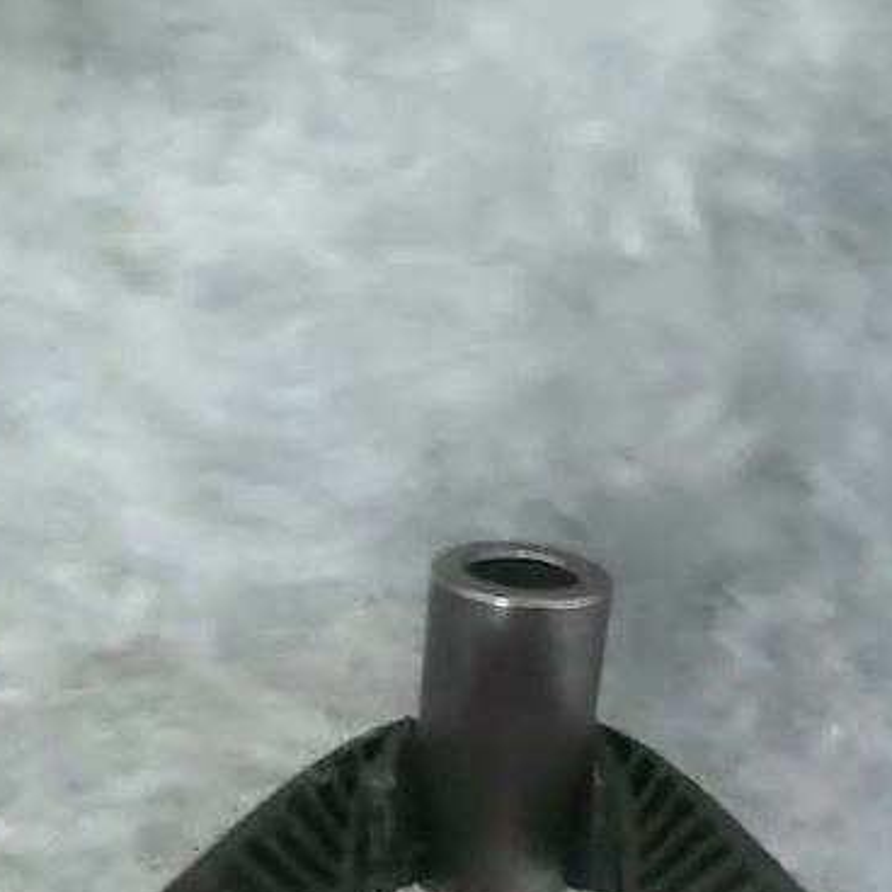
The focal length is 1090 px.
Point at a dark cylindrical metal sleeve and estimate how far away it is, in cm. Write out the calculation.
Pixel: (517, 609)
Endpoints: (420, 719), (592, 735)
Size in the image = √((592 - 420)² + (735 - 719)²) = 173 px
Physical size ≈ 1.8 cm
Distance from the camera = focal length × physical size / size in the image = 1090 × 1.8 / 173 = 11.3 cm
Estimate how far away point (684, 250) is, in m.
0.130
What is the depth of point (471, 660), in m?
0.111
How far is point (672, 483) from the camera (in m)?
0.134
